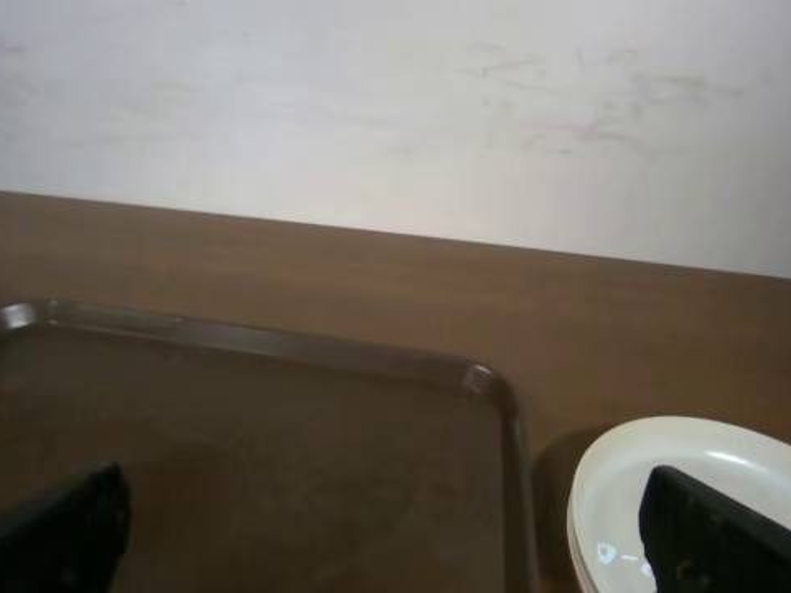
sideways alignment to the wet tray located at column 318, row 453 = left by 4 cm
sideways alignment to the streaked white plate located at column 752, row 466 = right by 22 cm
axial distance tip to the wet tray located at column 318, row 453 = 18 cm
remaining end effector advance to the streaked white plate located at column 752, row 466 = 17 cm
